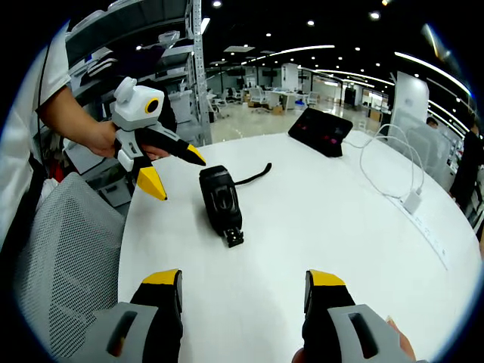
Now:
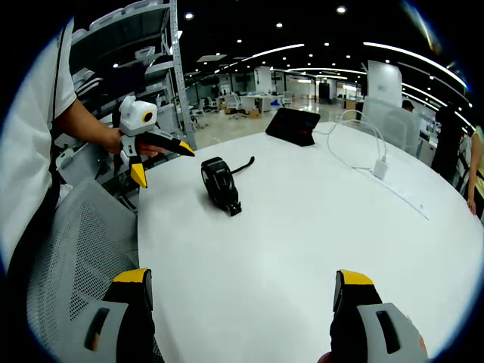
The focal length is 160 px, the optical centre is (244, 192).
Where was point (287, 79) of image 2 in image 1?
[314, 80]
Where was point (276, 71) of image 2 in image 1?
[303, 70]
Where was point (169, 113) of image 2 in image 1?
[187, 100]
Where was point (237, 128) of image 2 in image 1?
[258, 122]
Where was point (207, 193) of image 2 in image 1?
[205, 210]
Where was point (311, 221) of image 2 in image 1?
[329, 269]
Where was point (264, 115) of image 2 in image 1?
[287, 112]
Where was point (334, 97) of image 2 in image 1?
[359, 103]
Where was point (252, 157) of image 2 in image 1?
[269, 164]
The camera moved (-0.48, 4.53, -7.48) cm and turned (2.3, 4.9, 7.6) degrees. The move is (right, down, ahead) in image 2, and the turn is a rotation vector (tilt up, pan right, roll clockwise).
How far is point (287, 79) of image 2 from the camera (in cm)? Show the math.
Match in image 1: (314, 80)
Lens distortion: too large to triangulate
Depth by eye ≈ 459.8 cm
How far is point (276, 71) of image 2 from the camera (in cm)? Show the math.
Match in image 1: (303, 70)
Lens distortion: too large to triangulate
Depth by eye ≈ 456.0 cm
